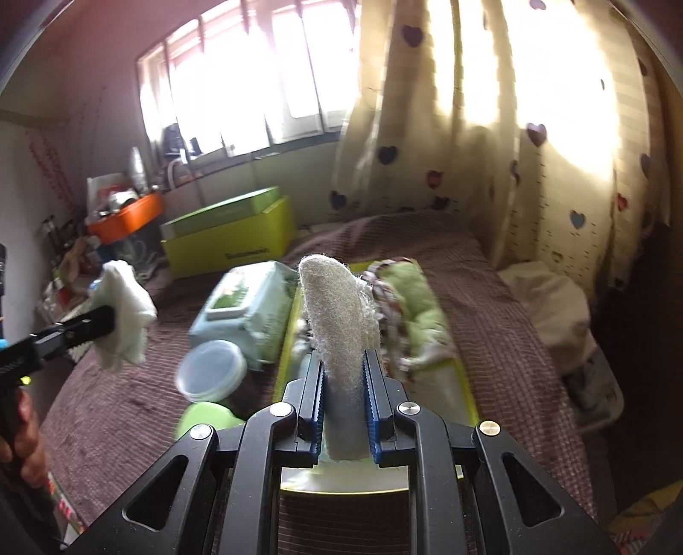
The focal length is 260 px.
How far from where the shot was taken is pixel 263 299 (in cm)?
29.3

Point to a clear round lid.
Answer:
(211,376)

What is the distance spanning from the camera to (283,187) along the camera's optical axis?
630 mm

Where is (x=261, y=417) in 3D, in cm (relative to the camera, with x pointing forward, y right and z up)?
(7.4, -2.5, -4.1)

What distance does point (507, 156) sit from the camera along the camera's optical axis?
41.9cm

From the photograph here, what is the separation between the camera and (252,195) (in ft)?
1.43

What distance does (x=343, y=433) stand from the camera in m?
0.10

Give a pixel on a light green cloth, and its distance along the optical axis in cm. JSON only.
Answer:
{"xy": [420, 308], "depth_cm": 21.9}

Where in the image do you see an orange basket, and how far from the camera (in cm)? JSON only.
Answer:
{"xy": [127, 218], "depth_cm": 55.0}

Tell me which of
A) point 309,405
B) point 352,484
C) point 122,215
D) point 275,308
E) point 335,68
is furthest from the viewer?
point 122,215

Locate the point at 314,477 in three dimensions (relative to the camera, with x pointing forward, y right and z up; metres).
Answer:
(0.168, -0.021, -0.148)

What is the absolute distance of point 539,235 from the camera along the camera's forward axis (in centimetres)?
57.3

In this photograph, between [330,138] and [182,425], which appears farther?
[330,138]

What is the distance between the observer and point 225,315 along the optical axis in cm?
27.2

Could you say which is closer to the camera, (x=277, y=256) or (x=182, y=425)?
(x=182, y=425)

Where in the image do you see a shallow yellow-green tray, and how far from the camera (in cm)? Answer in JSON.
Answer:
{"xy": [467, 397], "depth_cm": 17.4}

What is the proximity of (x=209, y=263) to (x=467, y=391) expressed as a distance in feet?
1.68

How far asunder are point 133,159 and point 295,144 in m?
0.57

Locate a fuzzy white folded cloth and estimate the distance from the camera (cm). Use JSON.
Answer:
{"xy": [337, 312], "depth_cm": 11.7}

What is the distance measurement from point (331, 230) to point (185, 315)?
307 mm

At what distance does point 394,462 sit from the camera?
0.219ft

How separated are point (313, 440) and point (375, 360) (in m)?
0.05
